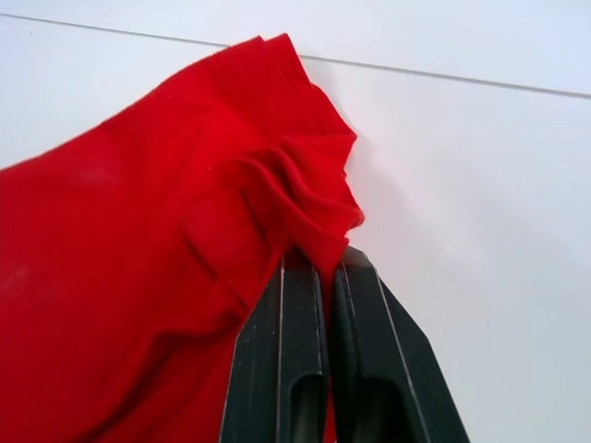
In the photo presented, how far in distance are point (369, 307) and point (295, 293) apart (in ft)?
0.045

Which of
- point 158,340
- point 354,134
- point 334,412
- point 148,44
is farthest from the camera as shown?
point 148,44

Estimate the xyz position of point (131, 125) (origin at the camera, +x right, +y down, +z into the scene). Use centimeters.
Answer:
(-6.0, -3.5, 13.3)

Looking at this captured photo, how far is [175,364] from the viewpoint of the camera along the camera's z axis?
0.323 feet

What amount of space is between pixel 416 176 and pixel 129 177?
103mm

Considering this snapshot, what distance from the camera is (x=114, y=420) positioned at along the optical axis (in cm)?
9.4

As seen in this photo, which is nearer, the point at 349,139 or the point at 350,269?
the point at 350,269

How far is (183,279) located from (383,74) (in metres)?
0.120

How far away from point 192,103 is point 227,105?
0.50 inches

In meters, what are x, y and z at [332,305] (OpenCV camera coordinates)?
(0.008, 0.017, 0.071)

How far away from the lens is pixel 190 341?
0.323ft

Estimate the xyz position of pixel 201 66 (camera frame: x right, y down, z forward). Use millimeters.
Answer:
(-35, -59, 137)

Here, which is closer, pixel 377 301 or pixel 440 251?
pixel 377 301

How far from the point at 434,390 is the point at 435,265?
0.065 meters

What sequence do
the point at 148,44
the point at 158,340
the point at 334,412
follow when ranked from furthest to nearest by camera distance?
the point at 148,44, the point at 158,340, the point at 334,412

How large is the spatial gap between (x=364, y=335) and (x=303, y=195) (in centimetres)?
3.7

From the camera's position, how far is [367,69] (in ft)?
0.523

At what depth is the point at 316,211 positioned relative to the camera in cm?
8.4

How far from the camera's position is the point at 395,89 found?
152 millimetres

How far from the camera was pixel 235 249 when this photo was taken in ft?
0.332

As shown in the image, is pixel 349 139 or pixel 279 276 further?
pixel 349 139

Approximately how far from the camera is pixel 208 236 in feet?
0.347

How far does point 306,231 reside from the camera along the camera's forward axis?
0.079 meters
